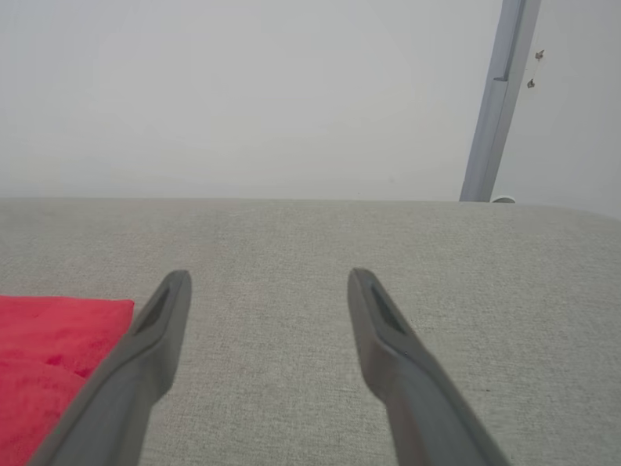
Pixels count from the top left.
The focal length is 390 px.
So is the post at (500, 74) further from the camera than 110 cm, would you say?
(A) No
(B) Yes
A
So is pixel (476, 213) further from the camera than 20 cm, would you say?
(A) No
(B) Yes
B
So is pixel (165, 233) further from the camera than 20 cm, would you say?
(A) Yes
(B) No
A
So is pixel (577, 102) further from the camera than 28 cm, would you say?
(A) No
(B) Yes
B
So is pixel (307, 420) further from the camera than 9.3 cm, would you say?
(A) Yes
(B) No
A
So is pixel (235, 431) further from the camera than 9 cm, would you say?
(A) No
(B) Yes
B
